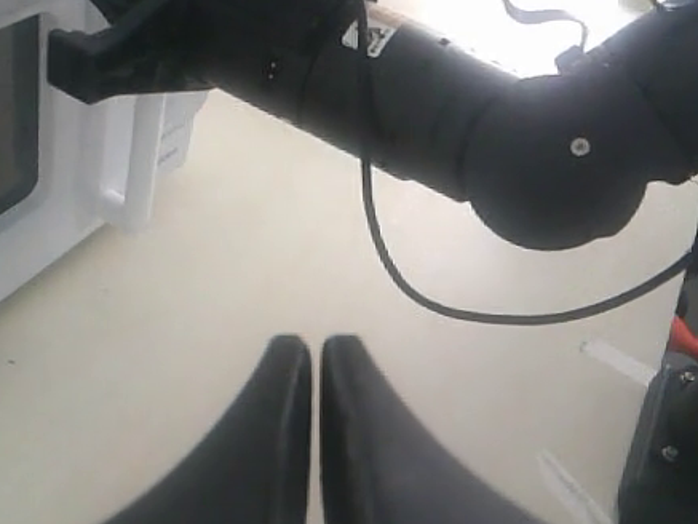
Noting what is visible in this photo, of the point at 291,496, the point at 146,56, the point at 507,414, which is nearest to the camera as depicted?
the point at 291,496

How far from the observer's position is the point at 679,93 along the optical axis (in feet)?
0.993

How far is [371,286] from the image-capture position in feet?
1.932

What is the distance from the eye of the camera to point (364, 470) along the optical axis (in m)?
0.079

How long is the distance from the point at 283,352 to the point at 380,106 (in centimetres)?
23.6

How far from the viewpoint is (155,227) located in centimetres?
58.0

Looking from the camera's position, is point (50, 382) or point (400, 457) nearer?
point (400, 457)

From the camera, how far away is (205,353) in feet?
1.670

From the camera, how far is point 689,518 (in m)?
0.499

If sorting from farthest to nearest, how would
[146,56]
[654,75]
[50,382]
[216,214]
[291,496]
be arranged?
[216,214]
[50,382]
[146,56]
[654,75]
[291,496]

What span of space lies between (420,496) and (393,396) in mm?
24

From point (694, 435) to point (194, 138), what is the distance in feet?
1.433

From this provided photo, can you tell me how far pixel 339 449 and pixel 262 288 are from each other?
477 millimetres

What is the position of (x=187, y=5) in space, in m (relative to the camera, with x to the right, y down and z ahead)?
(-0.072, -0.114, 0.344)

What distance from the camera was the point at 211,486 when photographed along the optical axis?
75 millimetres

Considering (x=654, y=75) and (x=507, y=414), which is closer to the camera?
(x=654, y=75)

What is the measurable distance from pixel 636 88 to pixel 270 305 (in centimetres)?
31.1

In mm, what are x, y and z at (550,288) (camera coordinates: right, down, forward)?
(161, 21, 639)

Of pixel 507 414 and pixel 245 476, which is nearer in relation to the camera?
pixel 245 476

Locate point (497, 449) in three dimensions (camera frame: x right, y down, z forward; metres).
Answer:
(0.095, 0.120, 0.517)

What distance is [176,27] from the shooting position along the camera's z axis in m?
0.349

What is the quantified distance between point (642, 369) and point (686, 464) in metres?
0.100

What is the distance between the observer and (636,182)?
311 mm
